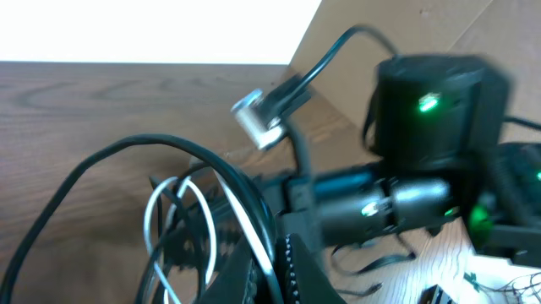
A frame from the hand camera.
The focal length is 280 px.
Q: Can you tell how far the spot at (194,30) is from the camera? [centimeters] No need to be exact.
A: 65 cm
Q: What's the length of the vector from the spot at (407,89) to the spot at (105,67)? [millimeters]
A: 586 mm
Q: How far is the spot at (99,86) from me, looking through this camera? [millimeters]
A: 502 mm
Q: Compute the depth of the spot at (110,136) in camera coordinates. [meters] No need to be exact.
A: 0.44 m
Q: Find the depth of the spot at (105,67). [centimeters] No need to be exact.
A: 54 cm
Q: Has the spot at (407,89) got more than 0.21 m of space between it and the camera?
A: no
